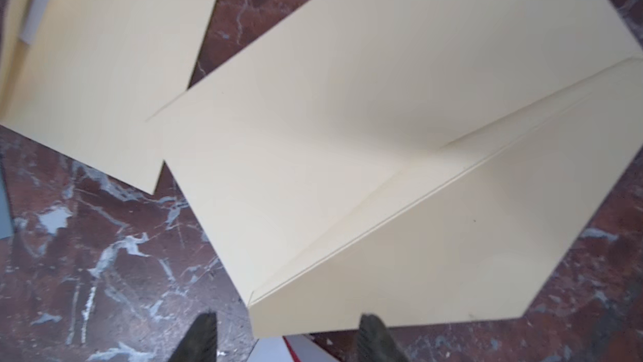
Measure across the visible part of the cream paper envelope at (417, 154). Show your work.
True span ≈ 22.2 cm
Edge pixels: (237, 288), (614, 9)
Apparent span = √((614 − 237)² + (288 − 9)²) = 469 px
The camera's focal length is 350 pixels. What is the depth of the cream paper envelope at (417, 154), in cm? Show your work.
Distance from the camera = focal length × true span ÷ apparent span = 350 × 22.2 ÷ 469 = 16.6 cm
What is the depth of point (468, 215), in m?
0.164
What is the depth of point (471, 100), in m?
0.169
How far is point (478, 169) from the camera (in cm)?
16.8
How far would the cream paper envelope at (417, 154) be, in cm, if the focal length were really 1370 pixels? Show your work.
Distance from the camera = focal length × true span ÷ apparent span = 1370 × 22.2 ÷ 469 = 64.8 cm
